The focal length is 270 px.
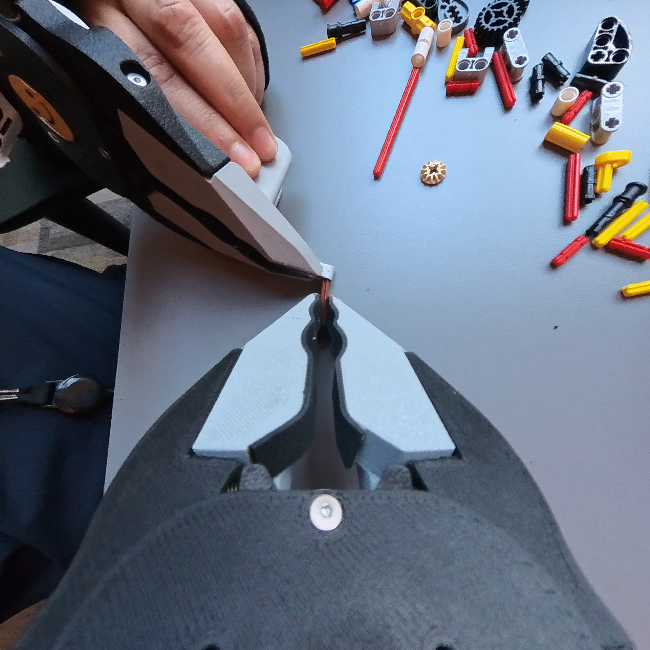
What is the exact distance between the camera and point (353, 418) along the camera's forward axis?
7.2 cm

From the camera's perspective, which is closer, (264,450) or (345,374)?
(264,450)

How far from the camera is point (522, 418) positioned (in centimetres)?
12.1

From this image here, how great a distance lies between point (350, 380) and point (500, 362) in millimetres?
85

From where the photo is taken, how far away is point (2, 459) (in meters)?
0.186

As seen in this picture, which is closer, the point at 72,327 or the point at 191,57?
the point at 191,57

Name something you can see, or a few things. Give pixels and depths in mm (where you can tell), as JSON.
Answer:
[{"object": "grey table", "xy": [422, 351]}, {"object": "tan gear", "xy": [433, 172], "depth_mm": 147}, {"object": "long red axle", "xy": [397, 116], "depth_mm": 152}, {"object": "short red-brown axle", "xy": [325, 290]}]

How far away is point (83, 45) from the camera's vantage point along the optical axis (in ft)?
0.296

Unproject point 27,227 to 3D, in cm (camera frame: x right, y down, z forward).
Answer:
(-150.5, -49.2, 137.8)

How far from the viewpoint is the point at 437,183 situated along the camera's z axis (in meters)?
0.146

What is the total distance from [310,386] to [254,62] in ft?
0.535

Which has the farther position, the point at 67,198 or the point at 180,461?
the point at 67,198

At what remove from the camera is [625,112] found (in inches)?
4.89

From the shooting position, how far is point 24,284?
0.771ft

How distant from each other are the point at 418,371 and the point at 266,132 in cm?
12.9

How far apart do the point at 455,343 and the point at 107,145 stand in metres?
0.185

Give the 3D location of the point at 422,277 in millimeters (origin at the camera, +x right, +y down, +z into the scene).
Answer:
(51, -25, 142)

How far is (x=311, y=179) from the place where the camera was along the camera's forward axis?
0.169 meters
